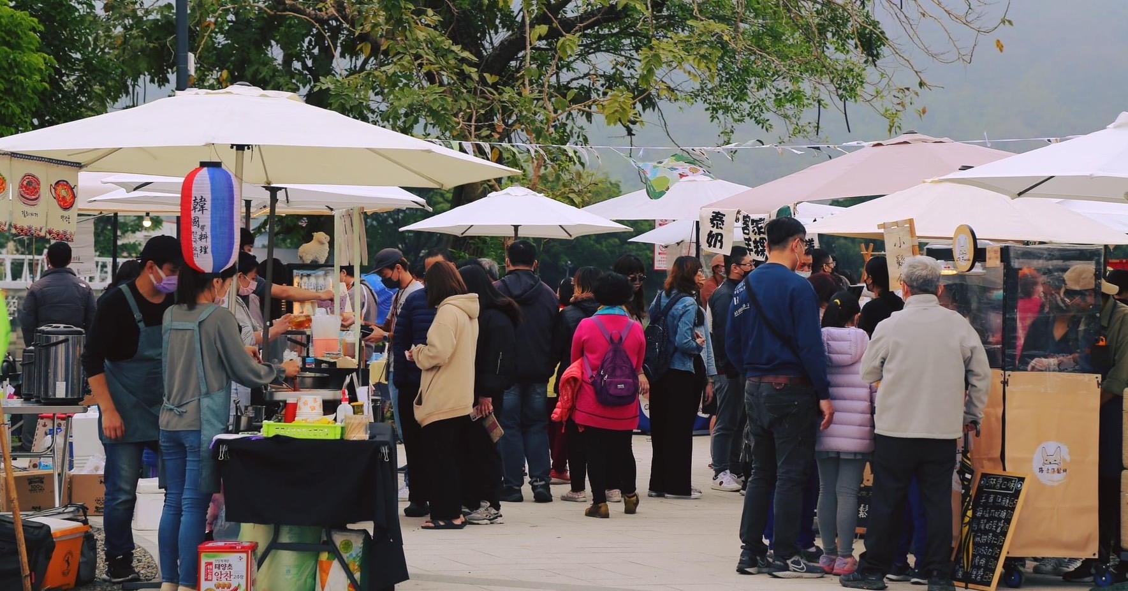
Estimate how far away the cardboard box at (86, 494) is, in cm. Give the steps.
Opposite edges: (90, 473), (90, 515)
True size ≈ 29.6 cm
Size in the image = 515 − 473 = 42 px
Focal length ≈ 2380 px
Distance from the camera = focal length × true size / size in the image = 2380 × 29.6 / 42 = 1677.3 cm
